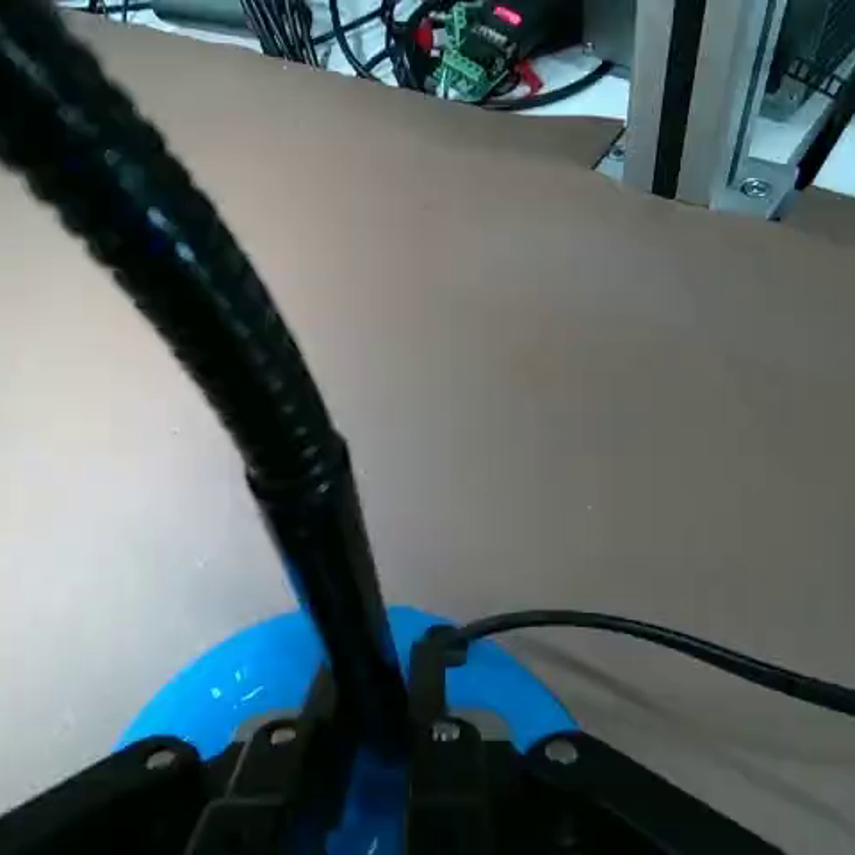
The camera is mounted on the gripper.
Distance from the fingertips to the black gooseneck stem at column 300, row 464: 97mm.
